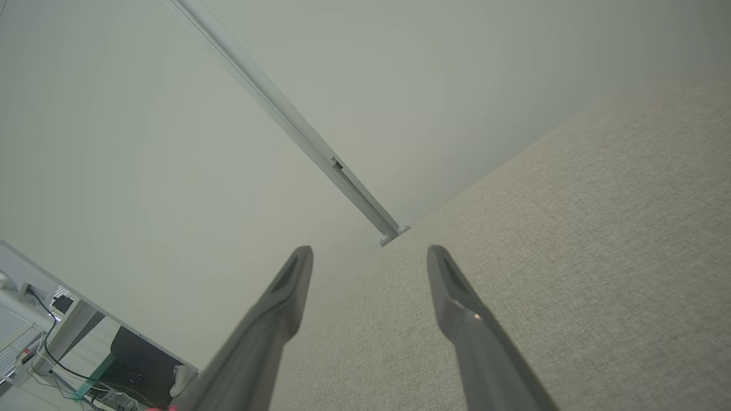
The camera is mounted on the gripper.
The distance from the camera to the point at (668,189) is 201 millimeters.
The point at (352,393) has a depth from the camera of 264 millimeters.
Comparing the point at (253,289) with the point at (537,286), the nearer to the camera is the point at (537,286).
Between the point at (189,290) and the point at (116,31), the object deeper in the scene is the point at (189,290).
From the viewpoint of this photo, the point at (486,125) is 644 millimeters away.
